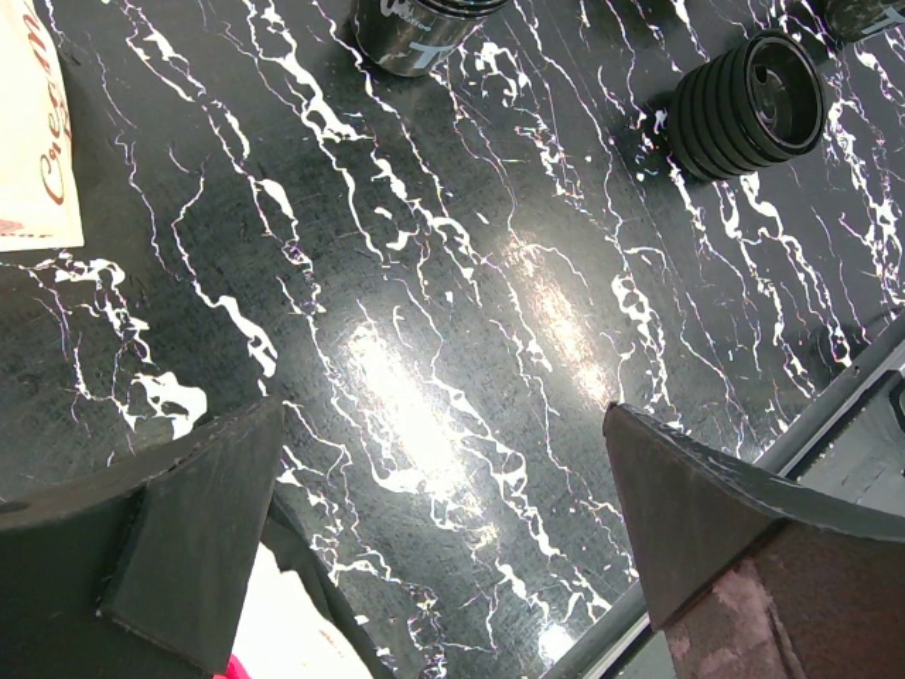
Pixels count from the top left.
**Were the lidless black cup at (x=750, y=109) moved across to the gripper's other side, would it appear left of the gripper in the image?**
Yes

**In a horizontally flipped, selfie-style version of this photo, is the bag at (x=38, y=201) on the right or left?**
Right

